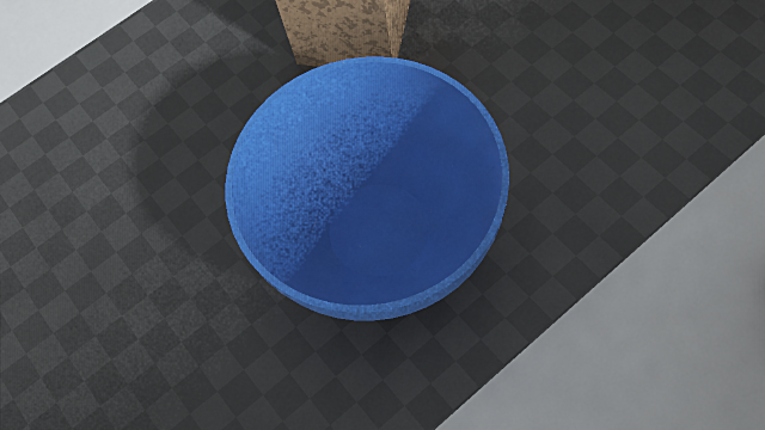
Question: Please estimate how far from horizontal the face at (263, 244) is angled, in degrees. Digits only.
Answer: 69

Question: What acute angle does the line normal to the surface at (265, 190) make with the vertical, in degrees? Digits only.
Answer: 64

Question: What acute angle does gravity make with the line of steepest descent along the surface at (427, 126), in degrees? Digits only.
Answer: 28

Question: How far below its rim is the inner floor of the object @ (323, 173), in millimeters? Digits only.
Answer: 50

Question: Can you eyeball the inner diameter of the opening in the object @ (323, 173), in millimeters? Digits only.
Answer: 95

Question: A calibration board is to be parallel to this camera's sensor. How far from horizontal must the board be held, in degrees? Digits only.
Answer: 24

